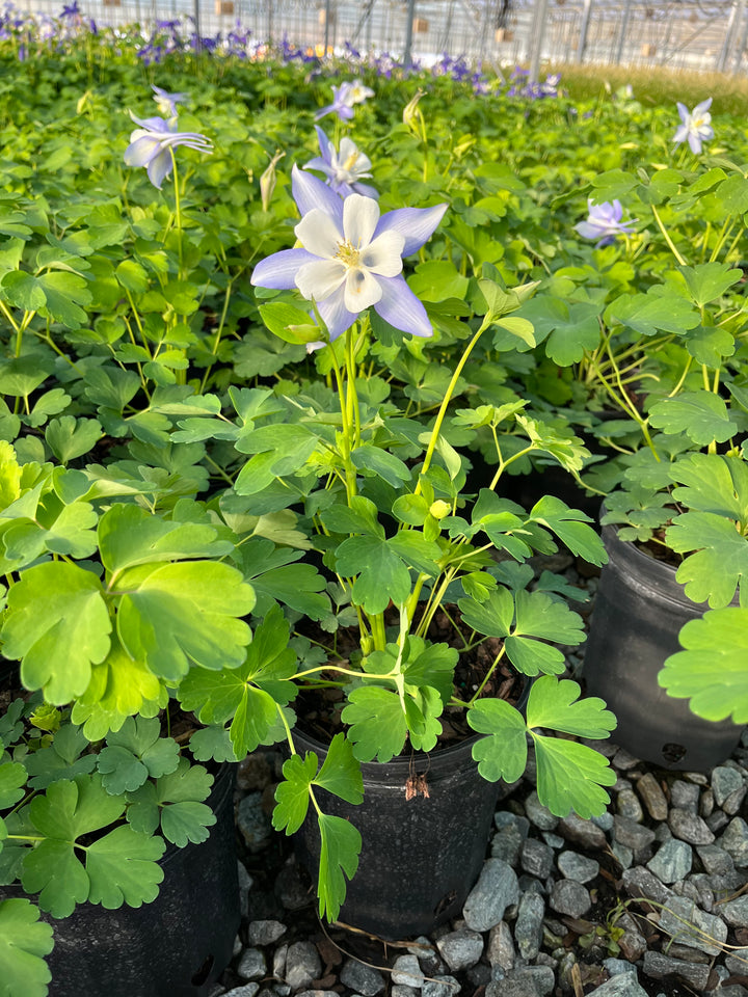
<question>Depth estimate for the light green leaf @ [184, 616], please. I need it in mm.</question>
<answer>442 millimetres</answer>
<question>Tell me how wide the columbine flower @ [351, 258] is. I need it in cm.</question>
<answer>8 centimetres</answer>
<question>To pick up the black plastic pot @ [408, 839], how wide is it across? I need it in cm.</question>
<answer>14 centimetres</answer>
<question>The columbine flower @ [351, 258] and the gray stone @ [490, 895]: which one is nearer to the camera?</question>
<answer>the columbine flower</answer>
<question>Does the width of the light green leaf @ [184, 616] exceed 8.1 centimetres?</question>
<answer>nope</answer>
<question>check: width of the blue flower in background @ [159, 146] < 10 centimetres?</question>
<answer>yep</answer>
